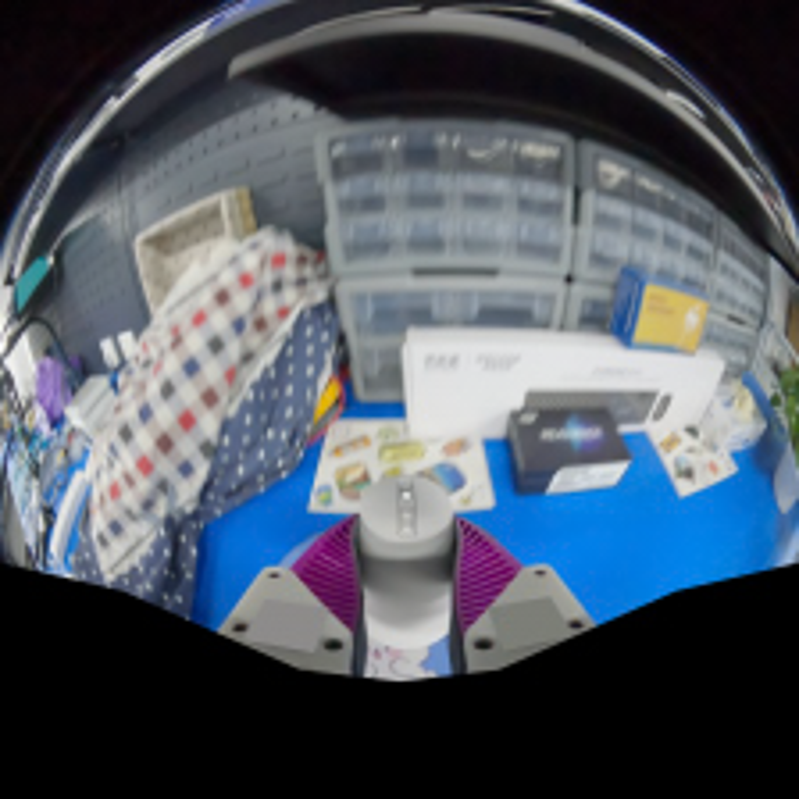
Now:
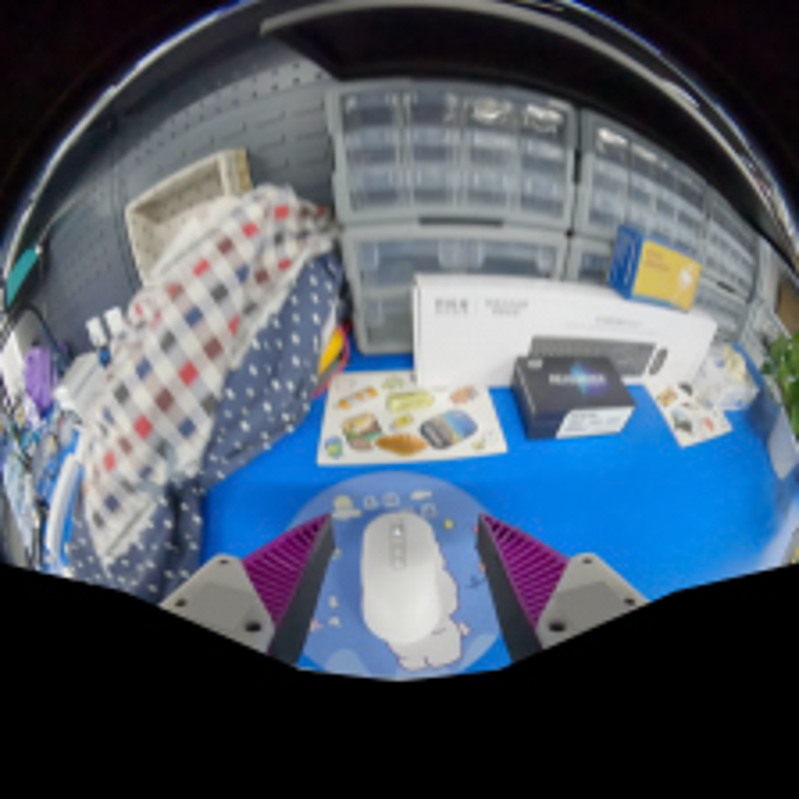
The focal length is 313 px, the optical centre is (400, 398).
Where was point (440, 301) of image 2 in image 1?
[431, 357]
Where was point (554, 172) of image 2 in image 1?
[552, 215]
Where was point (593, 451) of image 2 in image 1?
[584, 506]
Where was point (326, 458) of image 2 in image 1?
[316, 505]
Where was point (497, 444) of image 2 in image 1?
[485, 498]
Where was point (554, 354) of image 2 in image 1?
[550, 407]
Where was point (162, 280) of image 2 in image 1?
[167, 320]
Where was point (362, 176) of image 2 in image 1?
[353, 227]
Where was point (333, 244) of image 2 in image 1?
[328, 294]
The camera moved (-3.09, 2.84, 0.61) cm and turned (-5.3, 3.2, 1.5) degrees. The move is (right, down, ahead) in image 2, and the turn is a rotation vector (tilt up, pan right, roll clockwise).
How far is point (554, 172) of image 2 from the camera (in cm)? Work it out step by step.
Same point in image 1: (552, 215)
Lens distortion: too large to triangulate
Estimated depth ≈ 25.3 cm
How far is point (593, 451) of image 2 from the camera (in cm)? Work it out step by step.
Same point in image 1: (584, 506)
Lens distortion: too large to triangulate
Estimated depth ≈ 31.7 cm
